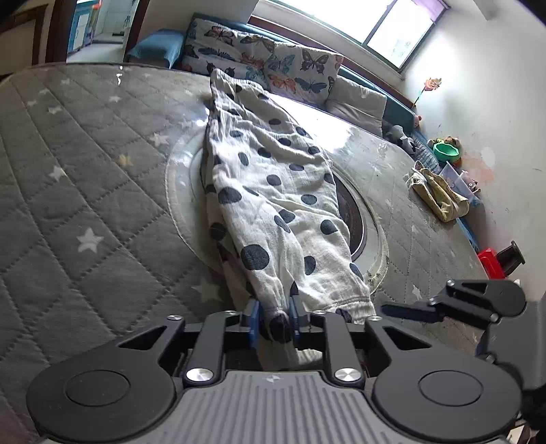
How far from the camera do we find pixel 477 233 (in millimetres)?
1624

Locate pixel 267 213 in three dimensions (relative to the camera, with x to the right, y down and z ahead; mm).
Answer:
(-6, -21, 187)

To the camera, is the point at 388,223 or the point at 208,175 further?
the point at 388,223

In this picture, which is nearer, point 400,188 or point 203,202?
point 203,202

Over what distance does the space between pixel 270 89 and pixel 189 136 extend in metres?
1.469

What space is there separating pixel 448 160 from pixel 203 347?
97.49 inches

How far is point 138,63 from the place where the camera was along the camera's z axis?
81.0cm

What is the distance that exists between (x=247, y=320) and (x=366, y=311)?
112 mm

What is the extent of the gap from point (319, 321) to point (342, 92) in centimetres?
207.1

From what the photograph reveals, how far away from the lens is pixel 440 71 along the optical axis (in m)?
1.858

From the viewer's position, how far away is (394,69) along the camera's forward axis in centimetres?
235.0

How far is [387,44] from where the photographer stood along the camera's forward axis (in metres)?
2.092

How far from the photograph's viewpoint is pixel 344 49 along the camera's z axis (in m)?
2.011

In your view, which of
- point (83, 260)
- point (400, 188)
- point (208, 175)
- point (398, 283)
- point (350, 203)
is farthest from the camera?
point (400, 188)

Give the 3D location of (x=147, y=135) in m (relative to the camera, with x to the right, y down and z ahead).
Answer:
(-0.154, -0.129, 0.259)

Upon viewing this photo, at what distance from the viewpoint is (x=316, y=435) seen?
4.1 cm

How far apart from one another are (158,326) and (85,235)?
135 mm

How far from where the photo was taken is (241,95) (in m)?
0.387

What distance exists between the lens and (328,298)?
17.0cm

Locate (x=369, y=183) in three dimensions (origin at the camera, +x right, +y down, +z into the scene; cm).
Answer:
(17.5, -10.6, 43.7)

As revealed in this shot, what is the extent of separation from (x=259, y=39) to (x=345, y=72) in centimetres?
79.7

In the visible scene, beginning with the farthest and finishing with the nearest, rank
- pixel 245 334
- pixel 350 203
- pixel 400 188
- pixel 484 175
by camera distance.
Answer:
pixel 484 175, pixel 400 188, pixel 350 203, pixel 245 334

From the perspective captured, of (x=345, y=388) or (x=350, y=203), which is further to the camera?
(x=350, y=203)
